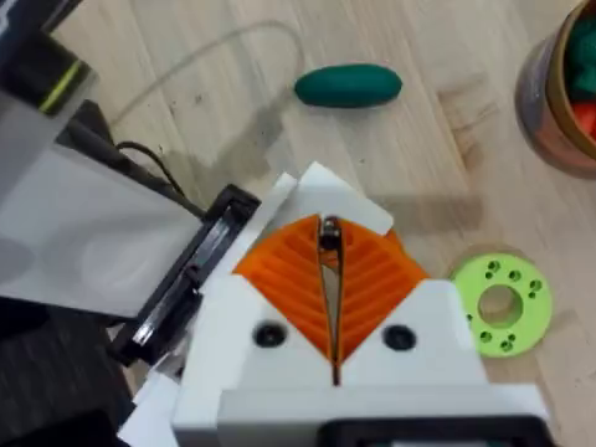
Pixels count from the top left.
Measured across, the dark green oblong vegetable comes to 34mm.
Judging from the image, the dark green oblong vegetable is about 88mm long.
